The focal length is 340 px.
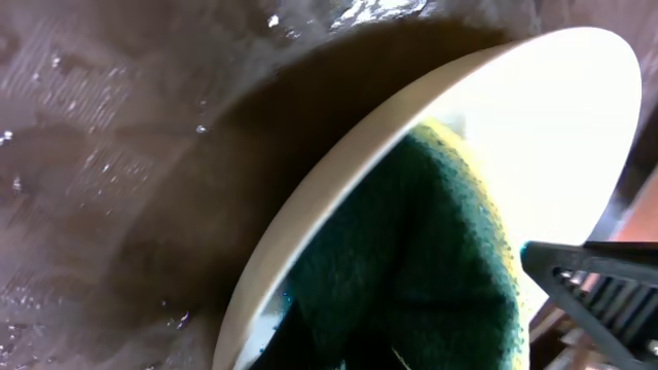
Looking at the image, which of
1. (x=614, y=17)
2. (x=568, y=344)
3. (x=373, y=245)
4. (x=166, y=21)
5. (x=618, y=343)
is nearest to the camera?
(x=166, y=21)

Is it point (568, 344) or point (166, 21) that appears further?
point (568, 344)

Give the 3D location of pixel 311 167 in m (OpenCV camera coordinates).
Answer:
(-0.004, -0.004, 0.077)

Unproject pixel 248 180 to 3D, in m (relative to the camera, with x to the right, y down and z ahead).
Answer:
(-0.017, -0.001, 0.069)

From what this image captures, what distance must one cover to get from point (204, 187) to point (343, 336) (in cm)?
4.3

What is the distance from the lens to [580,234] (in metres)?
0.192

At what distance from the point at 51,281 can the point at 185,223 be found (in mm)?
23

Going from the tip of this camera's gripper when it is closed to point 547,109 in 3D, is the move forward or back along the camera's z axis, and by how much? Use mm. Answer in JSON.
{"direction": "forward", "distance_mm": 26}

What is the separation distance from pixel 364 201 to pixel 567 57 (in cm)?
8.6

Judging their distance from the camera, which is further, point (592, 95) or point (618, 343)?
point (618, 343)

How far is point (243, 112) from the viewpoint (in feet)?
0.202

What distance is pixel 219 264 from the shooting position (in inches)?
2.97

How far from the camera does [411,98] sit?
0.247 feet

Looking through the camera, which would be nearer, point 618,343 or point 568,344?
point 618,343

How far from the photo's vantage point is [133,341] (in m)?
0.072

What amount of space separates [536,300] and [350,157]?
193 mm

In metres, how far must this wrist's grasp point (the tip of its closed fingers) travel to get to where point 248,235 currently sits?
0.034

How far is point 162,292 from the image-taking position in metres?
0.071

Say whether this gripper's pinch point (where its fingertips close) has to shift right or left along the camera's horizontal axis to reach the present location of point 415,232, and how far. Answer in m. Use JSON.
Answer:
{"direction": "right", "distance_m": 0.022}

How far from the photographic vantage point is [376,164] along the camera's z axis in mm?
80

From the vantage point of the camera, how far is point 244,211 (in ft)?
0.237

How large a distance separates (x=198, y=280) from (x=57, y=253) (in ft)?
0.088

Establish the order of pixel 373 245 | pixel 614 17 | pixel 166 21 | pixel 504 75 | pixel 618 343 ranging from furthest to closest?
1. pixel 618 343
2. pixel 614 17
3. pixel 504 75
4. pixel 373 245
5. pixel 166 21

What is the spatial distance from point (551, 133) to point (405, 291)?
100 mm

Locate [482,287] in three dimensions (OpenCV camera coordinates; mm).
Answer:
(36, 24, 78)

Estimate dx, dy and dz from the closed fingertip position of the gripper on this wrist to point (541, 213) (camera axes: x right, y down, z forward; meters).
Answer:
(0.110, -0.020, 0.075)

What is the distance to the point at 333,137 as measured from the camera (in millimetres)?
77
